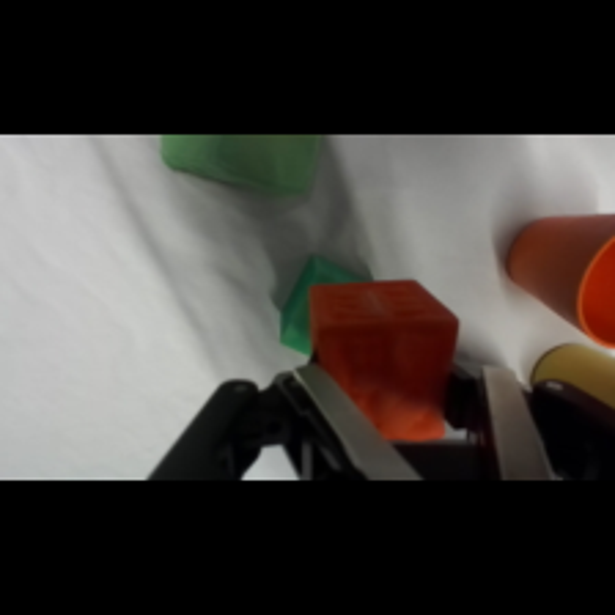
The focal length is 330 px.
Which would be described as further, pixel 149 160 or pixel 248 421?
pixel 149 160

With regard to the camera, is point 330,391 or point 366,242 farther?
point 366,242

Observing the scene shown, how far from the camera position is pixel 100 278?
0.245 meters

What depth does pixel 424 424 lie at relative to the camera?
0.434 ft

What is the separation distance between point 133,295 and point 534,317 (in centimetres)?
32.3

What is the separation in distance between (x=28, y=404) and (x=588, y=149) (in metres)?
0.476

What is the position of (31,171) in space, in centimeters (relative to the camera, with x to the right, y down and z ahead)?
(-18.2, -9.2, 21.8)

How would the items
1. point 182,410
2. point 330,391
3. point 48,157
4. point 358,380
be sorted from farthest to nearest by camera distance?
point 182,410 → point 48,157 → point 358,380 → point 330,391

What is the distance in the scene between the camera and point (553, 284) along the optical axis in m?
0.210

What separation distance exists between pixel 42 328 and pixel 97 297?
0.167 ft

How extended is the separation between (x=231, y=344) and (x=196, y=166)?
0.441 ft

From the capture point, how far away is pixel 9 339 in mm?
255

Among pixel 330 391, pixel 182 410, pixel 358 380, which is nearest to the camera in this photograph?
pixel 330 391

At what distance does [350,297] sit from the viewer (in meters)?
0.144

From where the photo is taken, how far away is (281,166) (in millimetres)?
203

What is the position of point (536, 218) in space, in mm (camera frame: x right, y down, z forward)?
(173, -71, 252)

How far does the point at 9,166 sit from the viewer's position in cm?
21.6

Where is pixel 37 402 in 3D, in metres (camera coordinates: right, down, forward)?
(-0.225, 0.075, 0.274)

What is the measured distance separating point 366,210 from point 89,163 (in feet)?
0.622

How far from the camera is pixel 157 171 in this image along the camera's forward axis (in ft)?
0.733

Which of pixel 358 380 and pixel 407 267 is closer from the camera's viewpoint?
pixel 358 380

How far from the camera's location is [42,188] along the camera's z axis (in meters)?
0.222

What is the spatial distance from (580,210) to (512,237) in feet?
0.178
